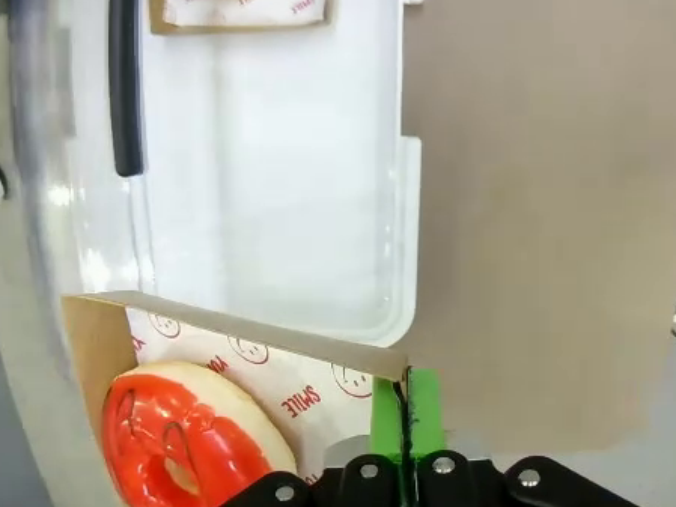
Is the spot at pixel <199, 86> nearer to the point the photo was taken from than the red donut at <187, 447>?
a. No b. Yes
a
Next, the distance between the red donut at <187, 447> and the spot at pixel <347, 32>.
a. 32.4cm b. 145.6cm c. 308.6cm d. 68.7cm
a
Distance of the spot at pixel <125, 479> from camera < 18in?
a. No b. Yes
b
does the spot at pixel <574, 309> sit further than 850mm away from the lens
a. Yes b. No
b
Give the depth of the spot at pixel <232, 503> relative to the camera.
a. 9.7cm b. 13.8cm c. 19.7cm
a
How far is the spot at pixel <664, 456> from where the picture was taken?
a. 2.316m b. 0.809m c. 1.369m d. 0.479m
c
